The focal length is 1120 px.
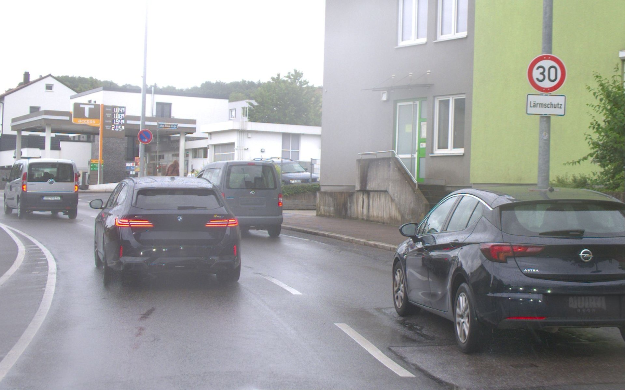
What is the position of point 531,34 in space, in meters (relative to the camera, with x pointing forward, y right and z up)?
(25.16, 4.97, 3.52)

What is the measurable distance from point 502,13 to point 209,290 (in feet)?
45.2

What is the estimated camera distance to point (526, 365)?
29.4 feet

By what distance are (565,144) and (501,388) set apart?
1620 centimetres

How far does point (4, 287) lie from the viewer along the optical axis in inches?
594

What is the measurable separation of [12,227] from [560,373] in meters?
22.2

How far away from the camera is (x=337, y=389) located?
825 centimetres

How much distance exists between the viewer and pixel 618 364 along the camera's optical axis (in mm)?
8816

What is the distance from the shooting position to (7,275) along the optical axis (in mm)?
16838

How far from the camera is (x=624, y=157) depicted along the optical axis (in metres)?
20.5

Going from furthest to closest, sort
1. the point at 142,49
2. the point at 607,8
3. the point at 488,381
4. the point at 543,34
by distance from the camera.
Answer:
the point at 142,49, the point at 543,34, the point at 607,8, the point at 488,381

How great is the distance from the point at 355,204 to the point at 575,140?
35.8 feet

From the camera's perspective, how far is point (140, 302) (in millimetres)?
13802

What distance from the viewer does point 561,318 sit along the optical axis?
870 cm

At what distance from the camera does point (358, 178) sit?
34850 millimetres

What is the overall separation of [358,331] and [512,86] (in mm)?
15305

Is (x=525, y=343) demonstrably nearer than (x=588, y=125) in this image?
Yes

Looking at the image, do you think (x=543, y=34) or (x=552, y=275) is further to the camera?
(x=543, y=34)

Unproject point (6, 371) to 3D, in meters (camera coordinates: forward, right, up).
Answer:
(8.86, -2.42, -1.43)

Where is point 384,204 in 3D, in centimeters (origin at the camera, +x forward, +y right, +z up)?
(3181, 212, -38)

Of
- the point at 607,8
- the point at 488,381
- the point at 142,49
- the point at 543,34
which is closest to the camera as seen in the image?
the point at 488,381

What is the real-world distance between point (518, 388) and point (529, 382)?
0.15m

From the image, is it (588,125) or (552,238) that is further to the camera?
(588,125)
